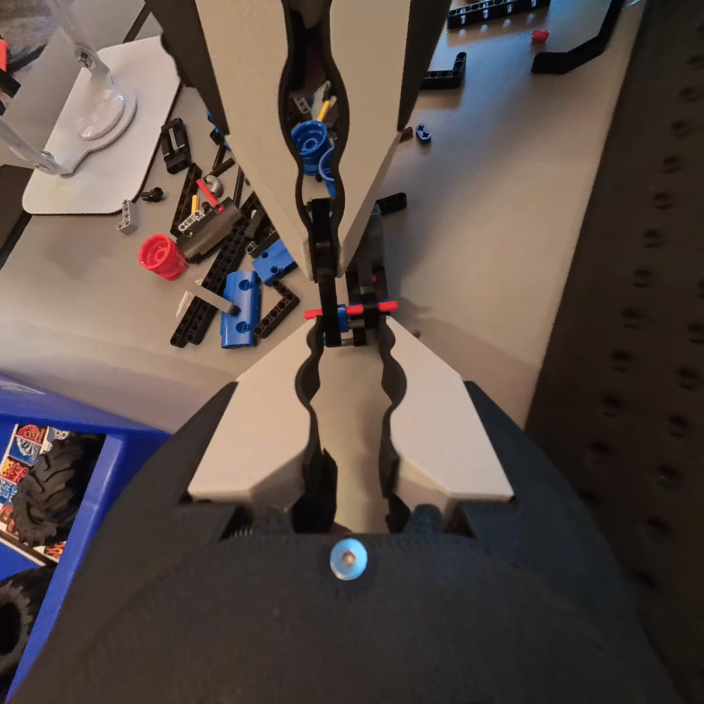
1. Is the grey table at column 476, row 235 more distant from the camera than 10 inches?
No.
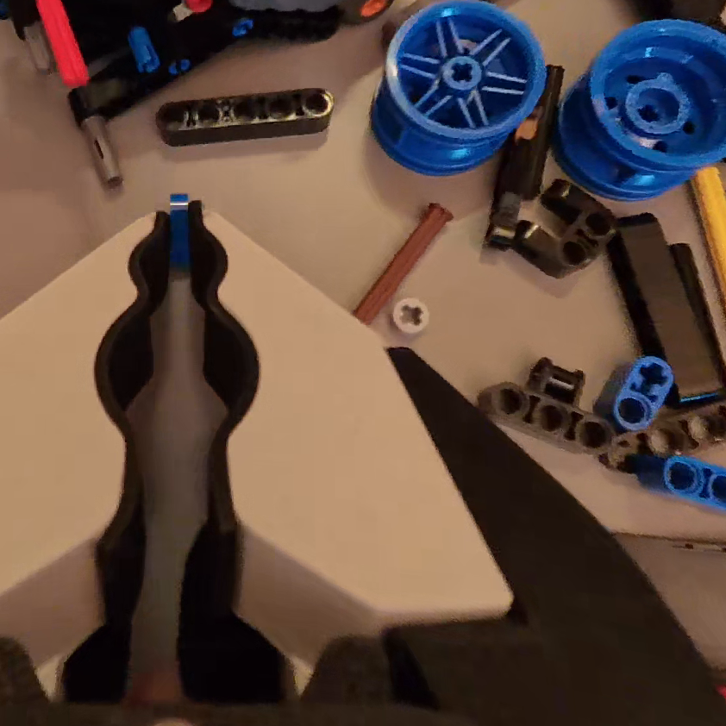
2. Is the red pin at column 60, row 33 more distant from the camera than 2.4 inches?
Yes.
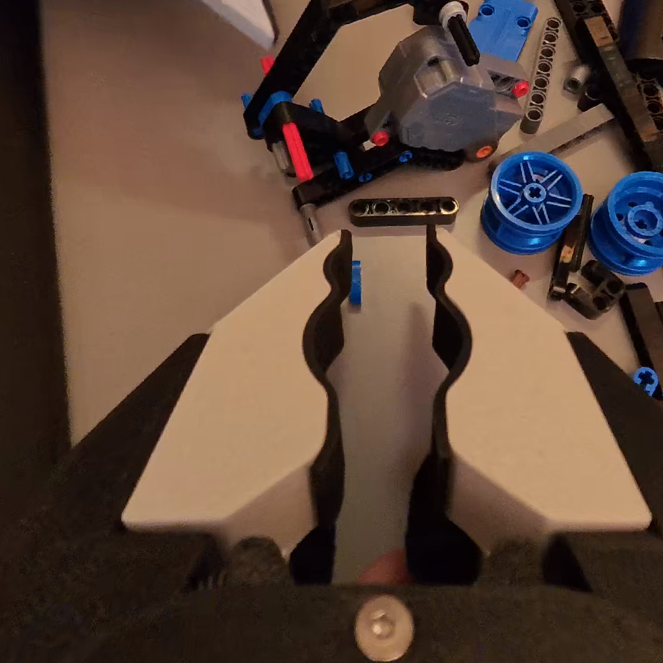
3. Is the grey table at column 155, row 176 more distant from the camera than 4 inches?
Yes.
